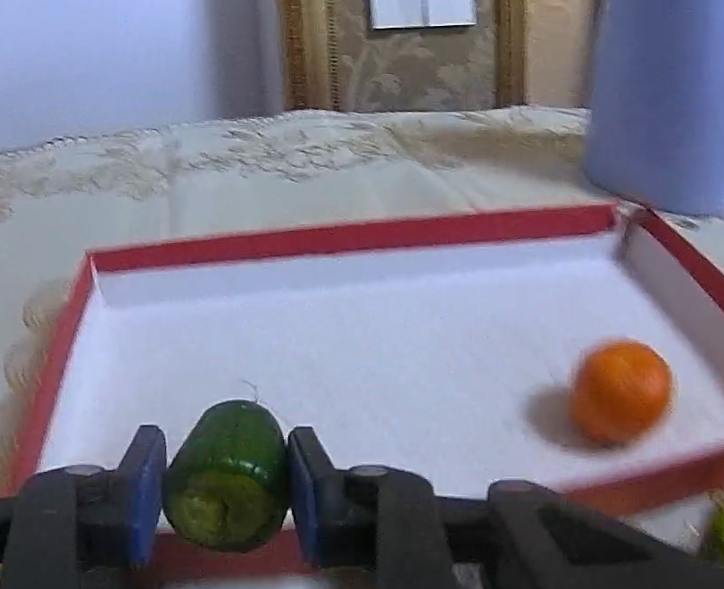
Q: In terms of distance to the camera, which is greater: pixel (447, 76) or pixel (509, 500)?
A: pixel (447, 76)
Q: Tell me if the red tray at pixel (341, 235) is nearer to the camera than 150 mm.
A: no
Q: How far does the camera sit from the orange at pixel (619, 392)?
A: roughly 245 mm
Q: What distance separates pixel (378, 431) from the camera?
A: roughly 264 mm
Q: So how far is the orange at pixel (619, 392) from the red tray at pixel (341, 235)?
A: roughly 168 mm
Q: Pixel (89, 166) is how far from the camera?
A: roughly 543 mm
